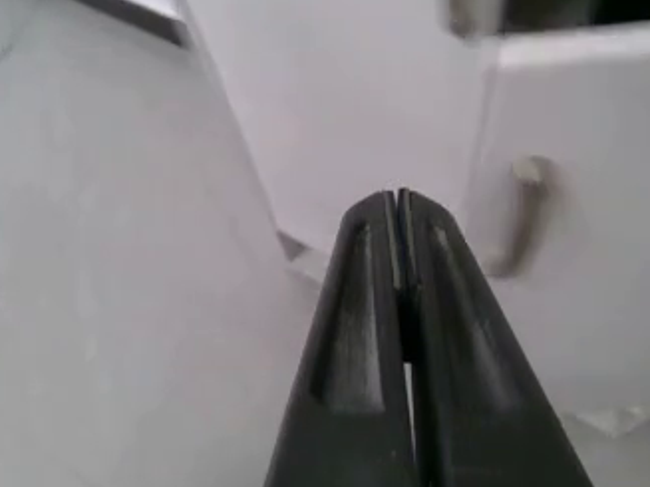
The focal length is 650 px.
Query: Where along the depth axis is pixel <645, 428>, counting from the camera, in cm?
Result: Looks like 97.4 cm.
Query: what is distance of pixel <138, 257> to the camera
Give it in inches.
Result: 49.4 in.
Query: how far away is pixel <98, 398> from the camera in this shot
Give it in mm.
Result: Roughly 1131 mm from the viewpoint.
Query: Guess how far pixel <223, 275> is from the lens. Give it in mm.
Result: I'd estimate 1206 mm.
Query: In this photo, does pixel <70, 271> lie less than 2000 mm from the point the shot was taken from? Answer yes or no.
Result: yes
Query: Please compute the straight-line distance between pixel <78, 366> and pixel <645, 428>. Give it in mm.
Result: My estimate is 950 mm.
